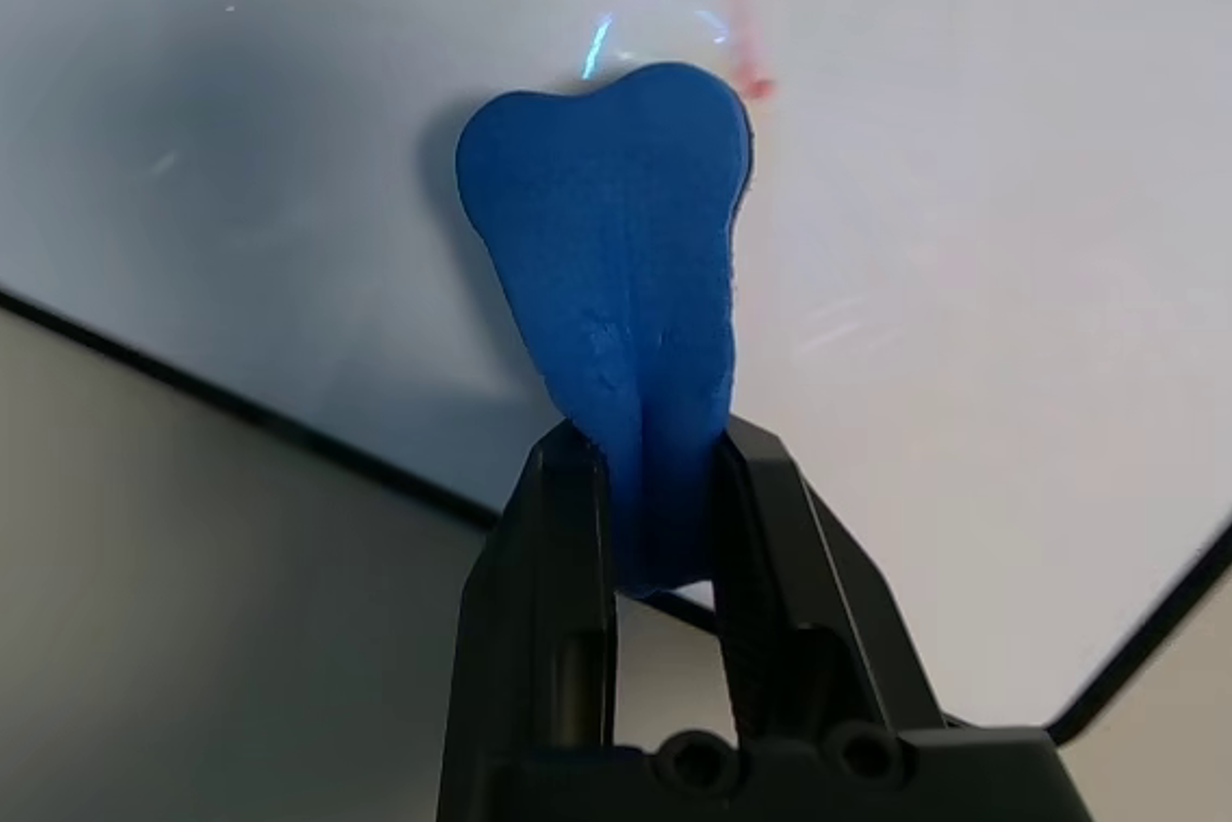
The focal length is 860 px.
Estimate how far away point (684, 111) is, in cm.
11.2
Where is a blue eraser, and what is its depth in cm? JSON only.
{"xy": [599, 196], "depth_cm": 11.4}
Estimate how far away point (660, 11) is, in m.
0.134
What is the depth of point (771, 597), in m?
0.091
